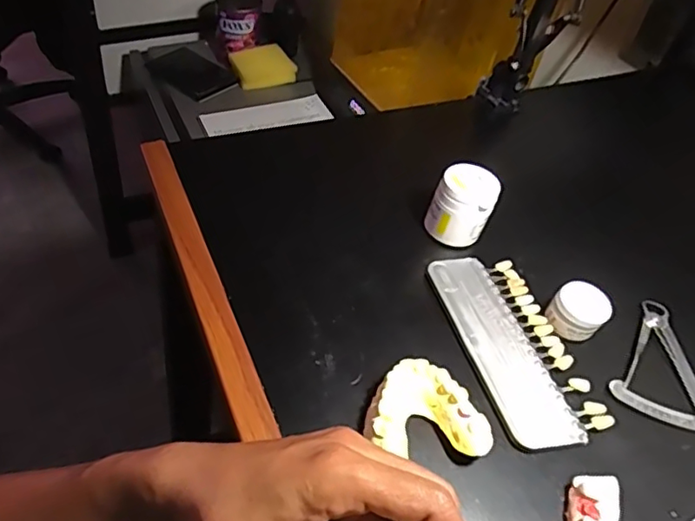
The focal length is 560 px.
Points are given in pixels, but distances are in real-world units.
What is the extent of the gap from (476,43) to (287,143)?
1.476 feet

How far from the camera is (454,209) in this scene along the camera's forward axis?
45.7 centimetres

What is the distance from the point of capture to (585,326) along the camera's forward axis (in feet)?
1.371

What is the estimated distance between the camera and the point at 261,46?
0.982 meters

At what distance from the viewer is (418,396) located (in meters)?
0.360

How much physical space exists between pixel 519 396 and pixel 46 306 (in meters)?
1.156

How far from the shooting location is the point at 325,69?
3.317ft

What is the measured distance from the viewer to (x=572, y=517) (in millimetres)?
333

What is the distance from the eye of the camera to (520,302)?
1.442ft

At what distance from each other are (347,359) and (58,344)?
104.1 cm

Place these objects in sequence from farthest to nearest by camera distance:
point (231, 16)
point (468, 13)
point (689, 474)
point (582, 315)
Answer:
point (231, 16)
point (468, 13)
point (582, 315)
point (689, 474)

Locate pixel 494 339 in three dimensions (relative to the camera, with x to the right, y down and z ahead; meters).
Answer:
(0.096, 0.053, 0.410)

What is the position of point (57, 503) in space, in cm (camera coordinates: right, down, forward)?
(-16.5, 13.9, 29.6)

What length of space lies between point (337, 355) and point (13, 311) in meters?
1.124

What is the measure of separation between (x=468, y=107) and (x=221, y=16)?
0.530 m

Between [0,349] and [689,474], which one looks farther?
[0,349]

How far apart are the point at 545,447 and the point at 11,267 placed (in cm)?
131.4

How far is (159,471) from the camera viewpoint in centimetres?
27.3

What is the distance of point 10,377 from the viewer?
1.136 m

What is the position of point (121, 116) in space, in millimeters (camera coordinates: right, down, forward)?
(-493, -315, 1132)

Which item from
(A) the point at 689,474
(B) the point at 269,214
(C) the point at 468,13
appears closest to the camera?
(A) the point at 689,474

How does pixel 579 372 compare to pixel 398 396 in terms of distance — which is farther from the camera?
pixel 579 372
